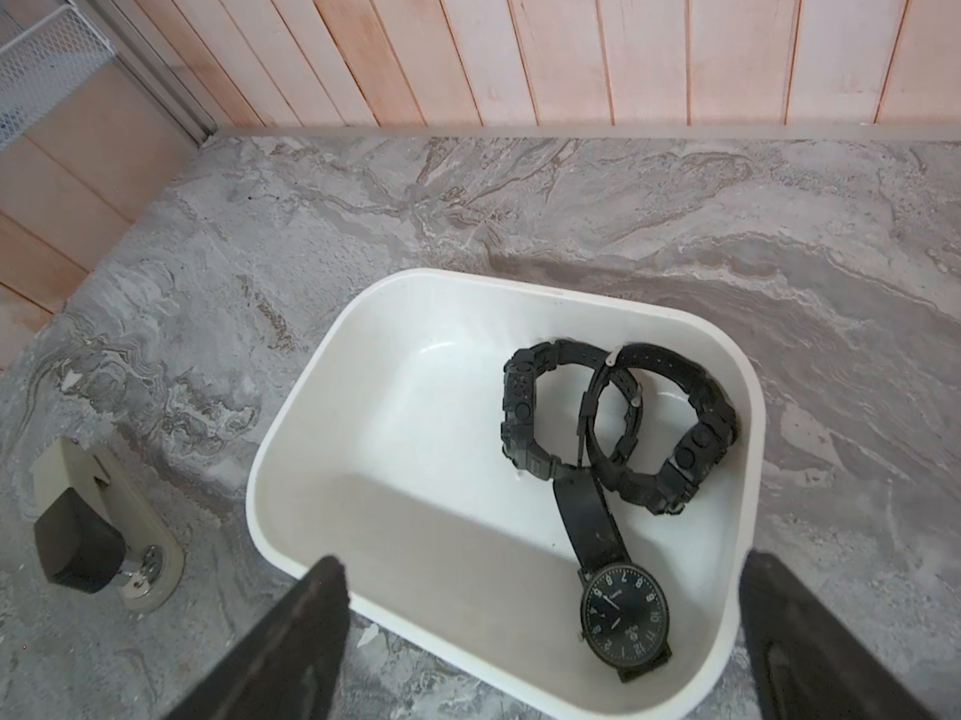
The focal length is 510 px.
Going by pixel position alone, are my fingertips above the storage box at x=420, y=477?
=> no
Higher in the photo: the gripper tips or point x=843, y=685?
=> the gripper tips
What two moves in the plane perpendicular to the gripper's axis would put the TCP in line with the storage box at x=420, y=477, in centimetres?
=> left 8.2 centimetres and down 14.5 centimetres
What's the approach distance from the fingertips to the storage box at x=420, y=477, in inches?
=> 6.7 inches
